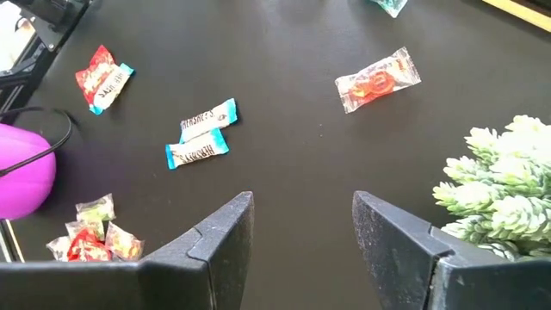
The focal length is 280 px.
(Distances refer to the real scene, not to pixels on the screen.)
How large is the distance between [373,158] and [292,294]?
16.9 centimetres

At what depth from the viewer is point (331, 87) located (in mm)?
317

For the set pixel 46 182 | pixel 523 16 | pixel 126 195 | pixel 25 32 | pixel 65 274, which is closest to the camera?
pixel 65 274

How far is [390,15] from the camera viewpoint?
0.30m

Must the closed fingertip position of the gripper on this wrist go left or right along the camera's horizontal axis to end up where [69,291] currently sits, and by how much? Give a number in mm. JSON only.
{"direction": "left", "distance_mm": 38}

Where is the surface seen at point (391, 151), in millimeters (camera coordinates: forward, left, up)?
(283, -111, 4)

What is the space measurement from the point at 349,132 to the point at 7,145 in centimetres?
48.8

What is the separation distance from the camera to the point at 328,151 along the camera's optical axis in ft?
1.01

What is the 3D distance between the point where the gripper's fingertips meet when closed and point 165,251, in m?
0.06

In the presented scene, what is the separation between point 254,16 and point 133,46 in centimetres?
22.0

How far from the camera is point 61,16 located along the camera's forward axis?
1.659 feet

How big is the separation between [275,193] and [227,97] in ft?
0.47

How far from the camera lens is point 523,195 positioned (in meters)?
0.15

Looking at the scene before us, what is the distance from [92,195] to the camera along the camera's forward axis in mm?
438

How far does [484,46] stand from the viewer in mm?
265

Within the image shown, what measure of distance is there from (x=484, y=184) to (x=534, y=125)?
52 mm

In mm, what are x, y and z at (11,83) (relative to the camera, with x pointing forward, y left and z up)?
(532, 519, 136)

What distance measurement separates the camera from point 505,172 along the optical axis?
0.16m

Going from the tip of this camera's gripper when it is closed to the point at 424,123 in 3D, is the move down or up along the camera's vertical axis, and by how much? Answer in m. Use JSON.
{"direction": "up", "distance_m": 0.049}

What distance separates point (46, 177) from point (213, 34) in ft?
1.18

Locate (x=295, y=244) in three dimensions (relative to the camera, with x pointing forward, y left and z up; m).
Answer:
(0.305, -0.016, -0.097)

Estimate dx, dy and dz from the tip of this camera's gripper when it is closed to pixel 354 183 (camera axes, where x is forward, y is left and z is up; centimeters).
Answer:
(18.2, -6.5, -1.2)

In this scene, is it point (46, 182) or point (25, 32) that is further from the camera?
point (25, 32)

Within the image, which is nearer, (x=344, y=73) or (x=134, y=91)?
(x=344, y=73)

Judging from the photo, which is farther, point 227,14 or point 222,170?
point 227,14

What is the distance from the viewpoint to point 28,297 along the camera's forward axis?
3.6cm

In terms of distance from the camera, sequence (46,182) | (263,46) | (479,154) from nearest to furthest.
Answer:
(479,154), (263,46), (46,182)
